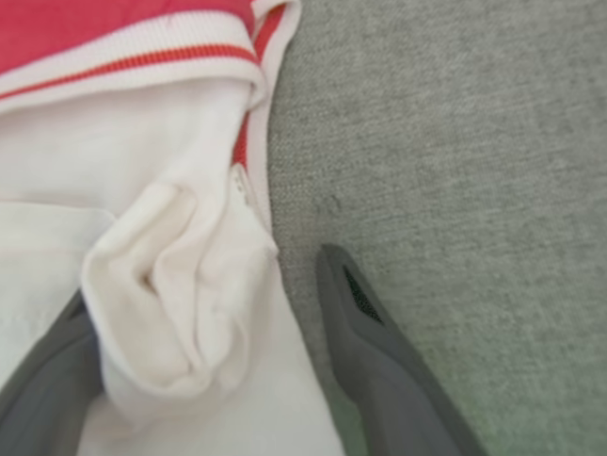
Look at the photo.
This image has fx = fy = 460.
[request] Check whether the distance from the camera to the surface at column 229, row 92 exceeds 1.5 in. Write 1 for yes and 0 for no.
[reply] 1
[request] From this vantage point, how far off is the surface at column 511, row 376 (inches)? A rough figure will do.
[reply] About 4 in.
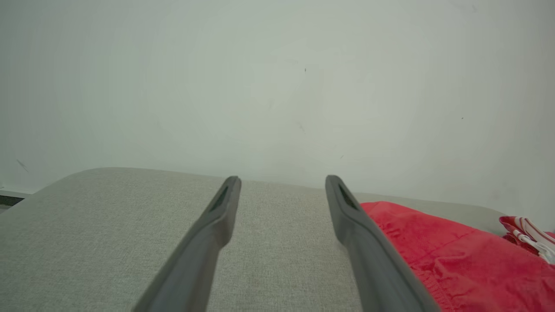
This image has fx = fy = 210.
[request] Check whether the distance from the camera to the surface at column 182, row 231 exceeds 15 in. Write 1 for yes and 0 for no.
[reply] 0
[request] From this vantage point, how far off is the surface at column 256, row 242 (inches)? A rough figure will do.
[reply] About 11 in.
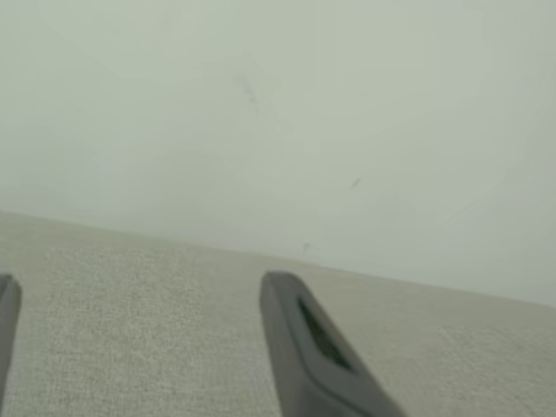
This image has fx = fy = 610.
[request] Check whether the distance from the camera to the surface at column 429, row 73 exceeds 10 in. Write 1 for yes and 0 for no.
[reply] 1
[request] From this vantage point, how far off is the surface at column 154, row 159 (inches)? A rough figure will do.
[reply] About 27 in.
